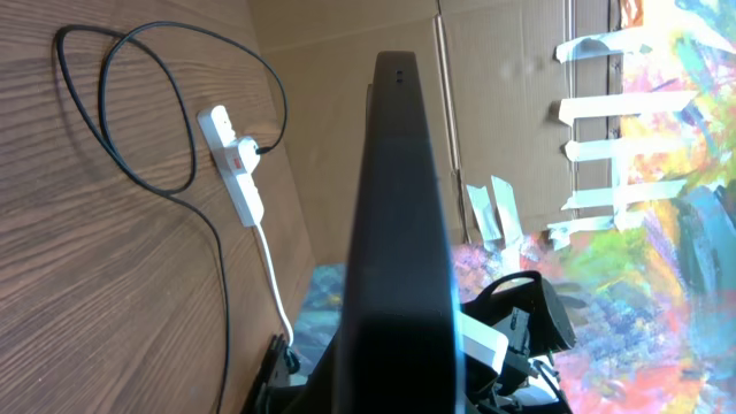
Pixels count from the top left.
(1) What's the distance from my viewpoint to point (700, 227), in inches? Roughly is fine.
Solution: 41 in.
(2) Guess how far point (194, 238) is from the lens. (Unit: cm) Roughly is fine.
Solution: 50 cm.
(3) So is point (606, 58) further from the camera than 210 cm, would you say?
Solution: No.
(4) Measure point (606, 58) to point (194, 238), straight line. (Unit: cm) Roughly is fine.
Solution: 99 cm.
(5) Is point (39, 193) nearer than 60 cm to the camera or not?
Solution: Yes.
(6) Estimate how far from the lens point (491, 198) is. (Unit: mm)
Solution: 1002 mm.
